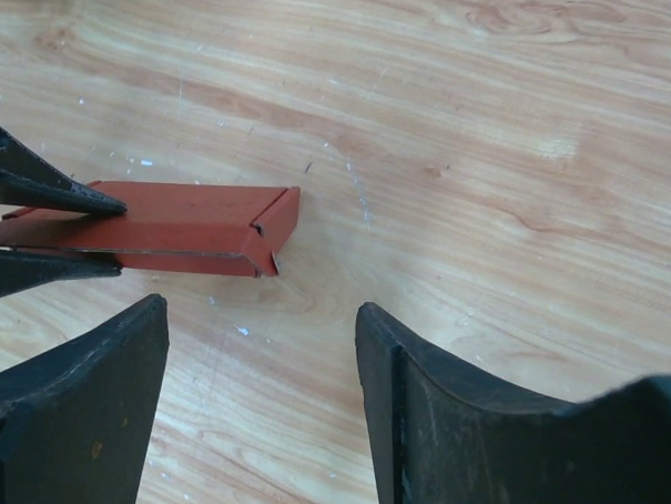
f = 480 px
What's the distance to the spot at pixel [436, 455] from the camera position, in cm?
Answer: Close to 7.0 cm.
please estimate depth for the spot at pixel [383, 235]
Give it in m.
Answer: The depth is 0.274 m.
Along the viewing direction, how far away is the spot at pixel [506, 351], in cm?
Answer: Approximately 25.9 cm.
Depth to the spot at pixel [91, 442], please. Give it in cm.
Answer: About 8.5 cm.
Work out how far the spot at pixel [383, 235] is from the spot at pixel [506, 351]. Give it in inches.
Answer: roughly 3.5 in
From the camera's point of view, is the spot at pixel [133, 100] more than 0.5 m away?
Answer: No.
